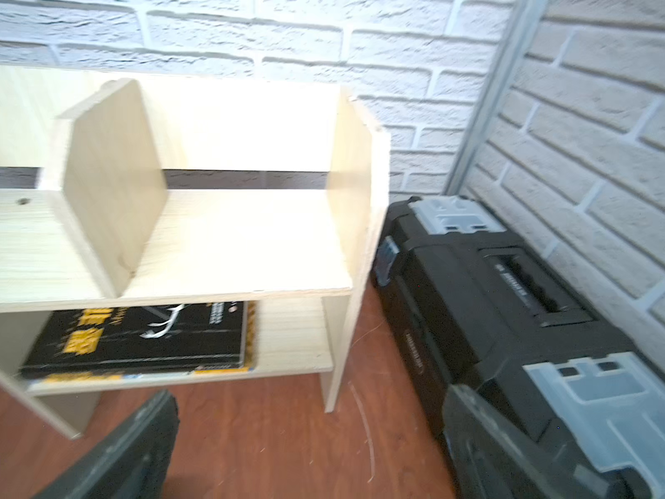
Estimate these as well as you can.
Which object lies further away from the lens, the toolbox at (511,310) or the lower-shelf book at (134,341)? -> toolbox
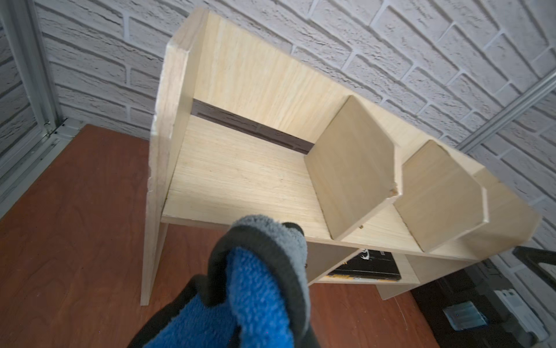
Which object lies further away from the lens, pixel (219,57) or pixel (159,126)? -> pixel (219,57)
